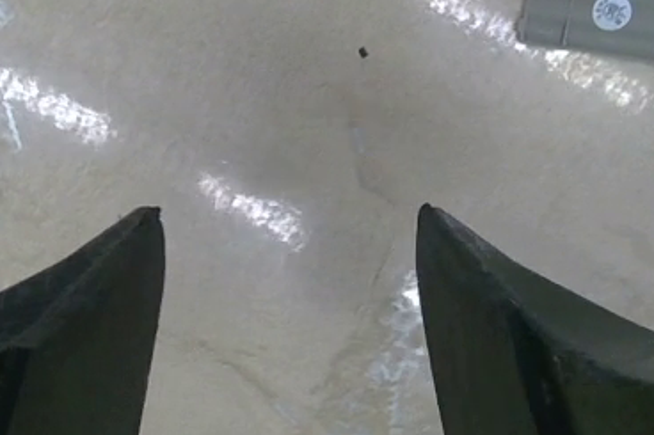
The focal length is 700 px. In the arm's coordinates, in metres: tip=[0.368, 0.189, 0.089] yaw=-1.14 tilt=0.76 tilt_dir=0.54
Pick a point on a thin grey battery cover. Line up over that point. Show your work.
Thin grey battery cover: at (622, 16)
Going straight down, the gripper lands at: (314, 166)
Gap right in the image ≈ 0.092 m
Gap up in the image ≈ 0.047 m
Image right, in the arm's axes = (cos(yaw), sin(yaw)) = (cos(-1.14), sin(-1.14)) = (0.418, -0.909)
Image up, in the arm's axes = (-sin(yaw), cos(yaw)) = (0.909, 0.418)
Move = gap right × image right + gap up × image up = 0.092 × (0.418, -0.909) + 0.047 × (0.909, 0.418) = (0.081, -0.064) m
Goal = tip + move = (0.368, 0.189) + (0.081, -0.064) = (0.449, 0.125) m
Distance to move = √(0.081² + (-0.064)²) = 0.103 m
Already lined up (within 0.02 m)? 0.103 ≥ 0.02, so no
